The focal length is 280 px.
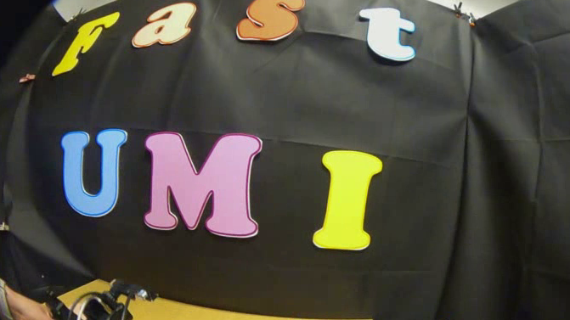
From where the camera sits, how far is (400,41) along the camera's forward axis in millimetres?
804

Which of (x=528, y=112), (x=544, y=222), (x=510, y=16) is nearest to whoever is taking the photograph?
(x=544, y=222)

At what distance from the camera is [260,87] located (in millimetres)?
778

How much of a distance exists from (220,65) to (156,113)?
0.827ft

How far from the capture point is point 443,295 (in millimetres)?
649

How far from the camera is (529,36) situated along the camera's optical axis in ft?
1.72

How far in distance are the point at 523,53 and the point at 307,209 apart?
0.88m

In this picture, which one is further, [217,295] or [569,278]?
[217,295]

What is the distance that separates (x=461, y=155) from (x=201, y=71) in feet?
2.88

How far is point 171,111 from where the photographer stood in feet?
2.58

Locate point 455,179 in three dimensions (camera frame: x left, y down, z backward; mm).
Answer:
(-520, 56, -714)

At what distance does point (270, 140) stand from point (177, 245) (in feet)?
1.47

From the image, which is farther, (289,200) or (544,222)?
(289,200)

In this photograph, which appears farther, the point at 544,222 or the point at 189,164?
the point at 189,164

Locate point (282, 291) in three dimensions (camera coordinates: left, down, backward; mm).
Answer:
(30, 430, -717)

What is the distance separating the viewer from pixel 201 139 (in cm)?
76.3

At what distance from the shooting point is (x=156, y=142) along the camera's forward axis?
77.5 centimetres

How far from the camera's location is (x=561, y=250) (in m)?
0.33

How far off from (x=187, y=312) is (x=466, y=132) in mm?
1158

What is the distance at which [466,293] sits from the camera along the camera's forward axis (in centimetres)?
56.9

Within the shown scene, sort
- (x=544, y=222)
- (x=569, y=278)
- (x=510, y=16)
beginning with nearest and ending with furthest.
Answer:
(x=569, y=278) < (x=544, y=222) < (x=510, y=16)

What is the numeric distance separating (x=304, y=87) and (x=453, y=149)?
506 millimetres

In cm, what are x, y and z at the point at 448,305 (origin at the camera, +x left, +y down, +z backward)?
(-48.4, 51.6, -61.5)
